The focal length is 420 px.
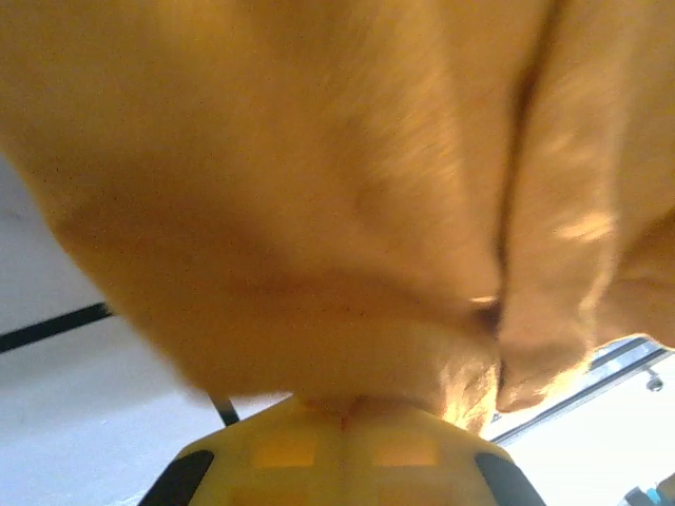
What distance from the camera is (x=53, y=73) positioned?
50 millimetres

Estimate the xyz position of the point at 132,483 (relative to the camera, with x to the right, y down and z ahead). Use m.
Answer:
(-0.055, 0.061, 0.111)

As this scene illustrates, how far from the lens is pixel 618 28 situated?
68mm

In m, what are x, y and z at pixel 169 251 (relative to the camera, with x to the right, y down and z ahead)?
(-0.028, -0.001, 0.070)

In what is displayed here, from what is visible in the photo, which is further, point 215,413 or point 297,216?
point 215,413

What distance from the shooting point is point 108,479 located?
10.6 centimetres

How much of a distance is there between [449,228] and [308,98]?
3.9 centimetres

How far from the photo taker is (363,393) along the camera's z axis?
0.081 meters

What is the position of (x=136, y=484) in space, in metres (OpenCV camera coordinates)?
(-0.054, 0.062, 0.112)

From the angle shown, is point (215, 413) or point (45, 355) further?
point (215, 413)

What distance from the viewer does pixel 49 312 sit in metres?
0.073

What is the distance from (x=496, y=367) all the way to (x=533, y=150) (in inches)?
2.38

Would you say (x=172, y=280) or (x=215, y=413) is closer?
(x=172, y=280)

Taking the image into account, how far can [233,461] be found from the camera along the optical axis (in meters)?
0.064

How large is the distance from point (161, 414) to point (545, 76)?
10.8 centimetres

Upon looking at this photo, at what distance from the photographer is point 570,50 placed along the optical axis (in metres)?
0.068

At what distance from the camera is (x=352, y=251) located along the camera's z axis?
3.19 inches

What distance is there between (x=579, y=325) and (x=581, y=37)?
0.255 ft

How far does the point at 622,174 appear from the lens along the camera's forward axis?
0.101 meters

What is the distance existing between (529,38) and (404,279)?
4.8cm
